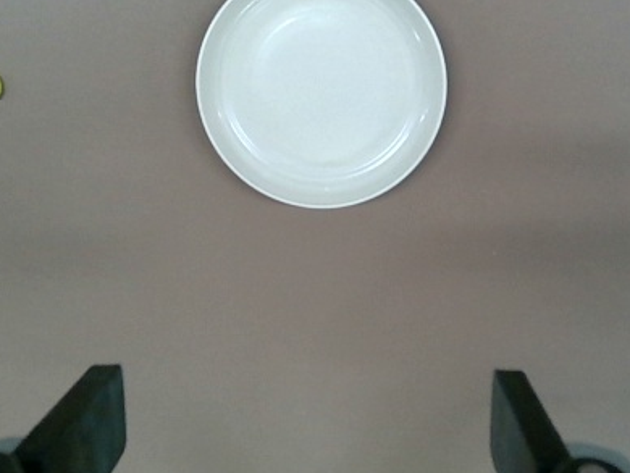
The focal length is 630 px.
Camera distance of the plate near column 320, row 83? [inches] Answer in a sentence.
Answer:
The plate near column 320, row 83 sits 20.1 inches from the camera.
Homework: in the wrist camera image, how far above or below the gripper axis is the plate near column 320, row 83? [inches] Answer in a sentence.
Answer:
From the hand camera's perspective, the plate near column 320, row 83 is offset from the gripper centerline by 3.1 inches up.
